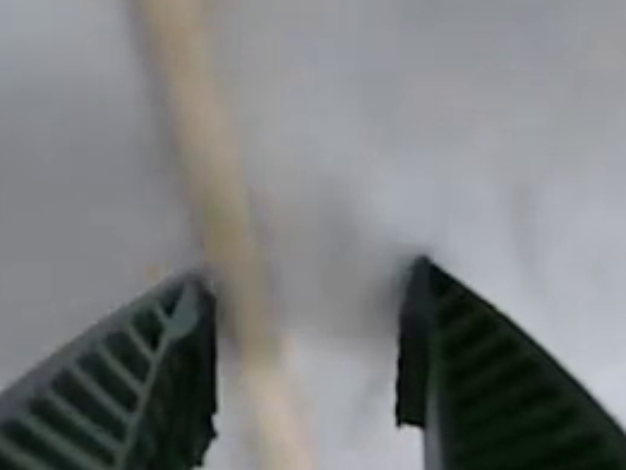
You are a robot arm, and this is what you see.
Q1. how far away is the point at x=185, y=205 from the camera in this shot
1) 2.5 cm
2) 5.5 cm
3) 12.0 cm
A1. 3) 12.0 cm

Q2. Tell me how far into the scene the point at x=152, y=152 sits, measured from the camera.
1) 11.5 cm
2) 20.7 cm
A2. 1) 11.5 cm

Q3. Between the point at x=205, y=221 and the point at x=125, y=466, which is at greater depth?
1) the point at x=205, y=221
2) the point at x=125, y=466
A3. 1) the point at x=205, y=221

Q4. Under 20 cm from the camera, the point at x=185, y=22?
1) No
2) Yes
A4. 2) Yes

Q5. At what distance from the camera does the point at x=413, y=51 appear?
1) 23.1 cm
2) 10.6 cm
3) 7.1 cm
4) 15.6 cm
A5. 2) 10.6 cm

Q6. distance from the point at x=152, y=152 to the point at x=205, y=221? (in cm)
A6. 1.0 cm.

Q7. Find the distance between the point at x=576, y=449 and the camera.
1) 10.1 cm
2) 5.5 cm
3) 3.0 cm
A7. 1) 10.1 cm

